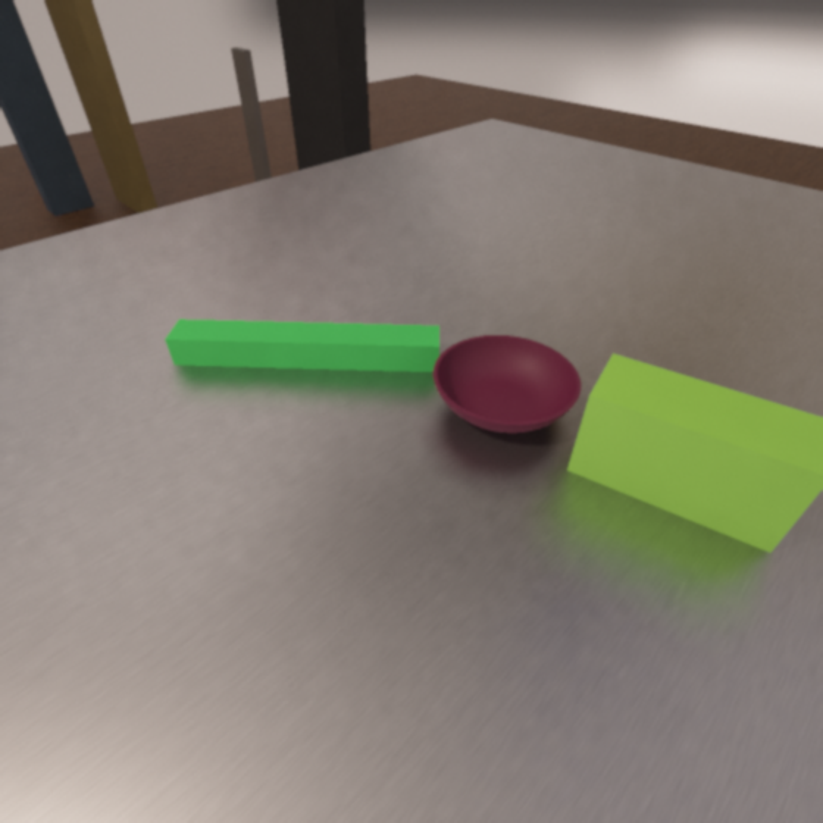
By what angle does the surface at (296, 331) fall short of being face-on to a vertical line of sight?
about 0 deg
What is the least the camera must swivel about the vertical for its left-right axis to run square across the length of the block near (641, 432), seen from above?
about 59 deg
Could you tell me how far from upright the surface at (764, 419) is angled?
about 90 deg
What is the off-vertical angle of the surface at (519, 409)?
about 90 deg
